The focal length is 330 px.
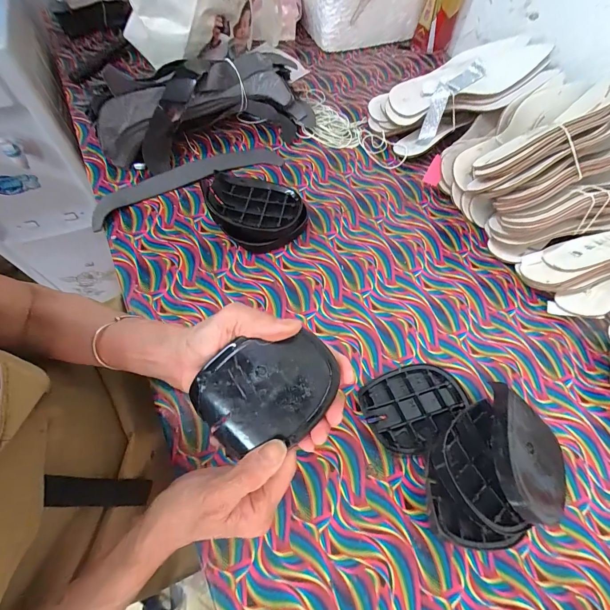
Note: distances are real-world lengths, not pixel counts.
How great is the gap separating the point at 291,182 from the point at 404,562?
1.611ft

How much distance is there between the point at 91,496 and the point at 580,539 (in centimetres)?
48.5

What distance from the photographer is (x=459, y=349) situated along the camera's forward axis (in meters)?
0.402

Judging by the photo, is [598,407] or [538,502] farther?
[598,407]

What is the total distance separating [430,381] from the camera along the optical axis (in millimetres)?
370

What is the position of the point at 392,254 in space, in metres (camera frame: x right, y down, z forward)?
(0.123, -0.072, 0.462)

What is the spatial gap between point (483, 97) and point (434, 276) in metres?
0.354

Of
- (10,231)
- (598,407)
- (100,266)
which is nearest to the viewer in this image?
(598,407)

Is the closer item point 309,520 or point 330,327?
point 309,520

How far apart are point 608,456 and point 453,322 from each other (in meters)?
0.208

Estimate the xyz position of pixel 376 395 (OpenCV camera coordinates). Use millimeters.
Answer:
(80, 101, 367)

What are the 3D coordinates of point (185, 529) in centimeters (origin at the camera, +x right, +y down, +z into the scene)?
(-8.6, 16.2, 23.7)

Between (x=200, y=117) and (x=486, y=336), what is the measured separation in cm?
53.1

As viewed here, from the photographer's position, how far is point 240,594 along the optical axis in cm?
28.4

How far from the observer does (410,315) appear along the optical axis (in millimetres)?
419

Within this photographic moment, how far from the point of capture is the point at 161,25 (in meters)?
0.579

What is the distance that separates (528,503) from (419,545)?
0.104 metres

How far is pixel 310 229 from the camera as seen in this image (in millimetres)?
467

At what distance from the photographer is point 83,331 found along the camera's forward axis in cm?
33.9

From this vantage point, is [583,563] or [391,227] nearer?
[583,563]

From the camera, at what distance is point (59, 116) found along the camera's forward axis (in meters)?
0.594

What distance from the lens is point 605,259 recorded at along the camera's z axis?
409mm

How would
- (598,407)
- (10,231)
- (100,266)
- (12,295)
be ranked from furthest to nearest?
(100,266)
(10,231)
(598,407)
(12,295)
